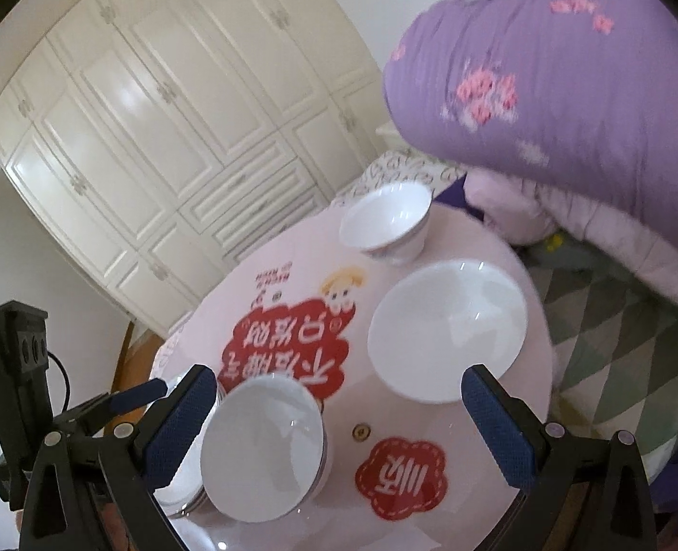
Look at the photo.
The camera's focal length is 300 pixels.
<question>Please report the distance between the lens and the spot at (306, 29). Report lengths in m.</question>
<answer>1.317 metres</answer>
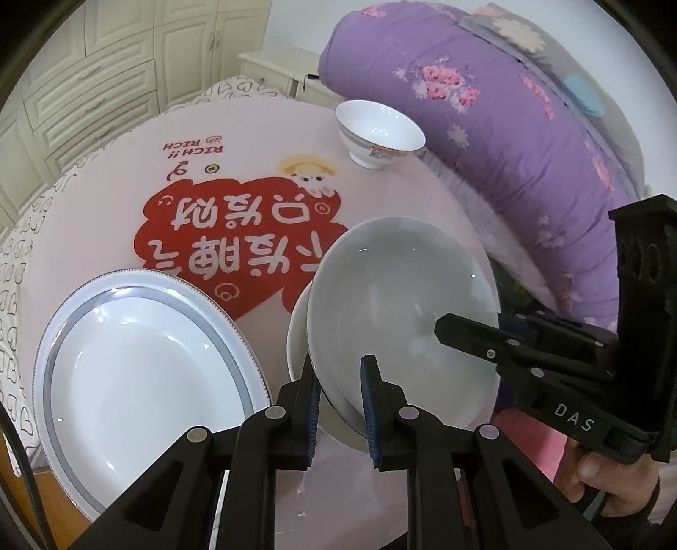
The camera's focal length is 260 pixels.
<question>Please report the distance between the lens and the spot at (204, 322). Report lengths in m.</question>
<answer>0.180 metres</answer>
